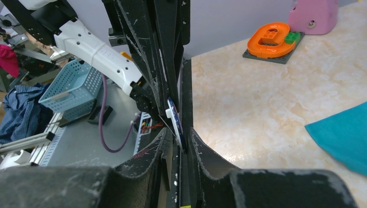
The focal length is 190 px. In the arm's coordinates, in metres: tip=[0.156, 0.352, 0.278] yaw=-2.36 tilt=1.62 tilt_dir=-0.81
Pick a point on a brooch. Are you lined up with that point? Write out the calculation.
Brooch: at (175, 122)
Going straight down, the gripper lands at: (178, 131)
Gap right in the image ≈ 0.006 m
Gap up in the image ≈ -0.008 m (measured parallel to the ground, though from here the point appears above the landing spot)
Image right, in the arm's axes = (cos(yaw), sin(yaw)) = (cos(-2.36), sin(-2.36)) = (-0.710, -0.704)
Image up, in the arm's axes = (-sin(yaw), cos(yaw)) = (0.704, -0.710)
Move = gap right · image right + gap up · image up = 0.006 · (-0.710, -0.704) + (-0.008) · (0.704, -0.710) = (-0.010, 0.001) m
Goal = tip + move = (0.156, 0.352) + (-0.010, 0.001) = (0.146, 0.353) m
Distance to move = √((-0.010)² + 0.001²) = 0.010 m
Lined up (within 0.02 m)? 0.010 < 0.02, so yes
